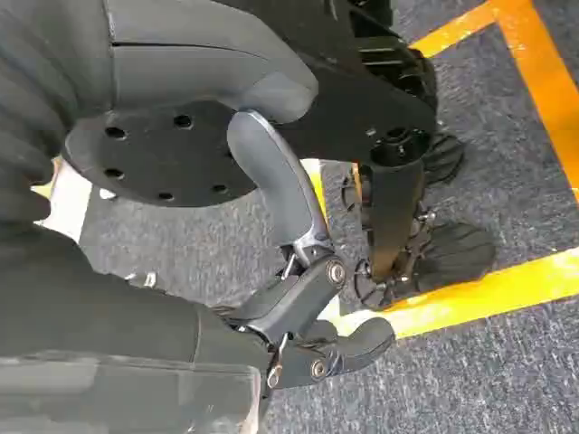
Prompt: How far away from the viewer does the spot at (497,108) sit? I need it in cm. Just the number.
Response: 59.5

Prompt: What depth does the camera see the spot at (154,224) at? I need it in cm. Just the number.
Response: 106.6

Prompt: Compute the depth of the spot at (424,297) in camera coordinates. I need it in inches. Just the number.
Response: 22.7

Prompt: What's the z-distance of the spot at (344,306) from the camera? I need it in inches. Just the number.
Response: 25.8

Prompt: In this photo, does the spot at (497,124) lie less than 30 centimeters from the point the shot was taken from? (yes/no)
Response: no

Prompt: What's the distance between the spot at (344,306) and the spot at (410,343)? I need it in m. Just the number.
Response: 0.130

